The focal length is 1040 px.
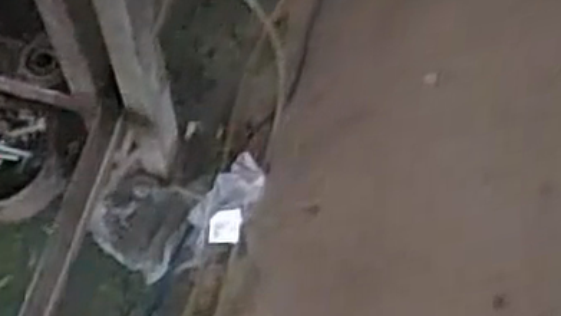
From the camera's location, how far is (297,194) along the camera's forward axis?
4.665 feet

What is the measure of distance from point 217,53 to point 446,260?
44.2cm

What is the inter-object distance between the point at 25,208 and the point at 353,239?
1.429 ft

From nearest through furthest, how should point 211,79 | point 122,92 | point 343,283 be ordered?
1. point 122,92
2. point 343,283
3. point 211,79

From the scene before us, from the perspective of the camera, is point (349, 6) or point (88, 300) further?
point (349, 6)

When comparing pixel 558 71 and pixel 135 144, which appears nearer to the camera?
pixel 135 144

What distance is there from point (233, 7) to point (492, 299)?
56.0 centimetres

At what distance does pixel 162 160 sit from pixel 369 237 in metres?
0.291

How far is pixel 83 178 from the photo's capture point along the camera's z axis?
4.044ft

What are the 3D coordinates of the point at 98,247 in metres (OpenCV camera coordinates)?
(-0.242, 0.119, 1.380)

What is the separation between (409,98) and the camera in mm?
1576

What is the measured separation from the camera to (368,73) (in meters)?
1.590

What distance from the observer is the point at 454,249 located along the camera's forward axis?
1.362m

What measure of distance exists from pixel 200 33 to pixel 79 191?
1.300ft

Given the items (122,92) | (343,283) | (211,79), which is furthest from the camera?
(211,79)

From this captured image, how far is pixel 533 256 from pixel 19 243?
68.7 cm

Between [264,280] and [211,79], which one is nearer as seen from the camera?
[264,280]

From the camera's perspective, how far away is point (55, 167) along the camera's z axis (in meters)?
1.371

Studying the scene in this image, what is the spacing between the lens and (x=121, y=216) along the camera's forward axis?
54.92 inches

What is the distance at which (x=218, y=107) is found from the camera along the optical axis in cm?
146.2

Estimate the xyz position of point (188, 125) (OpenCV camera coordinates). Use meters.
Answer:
(-0.128, -0.045, 1.455)

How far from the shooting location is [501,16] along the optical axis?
5.304 ft

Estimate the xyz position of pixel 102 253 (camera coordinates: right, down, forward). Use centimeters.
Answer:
(-23.7, 12.7, 138.1)
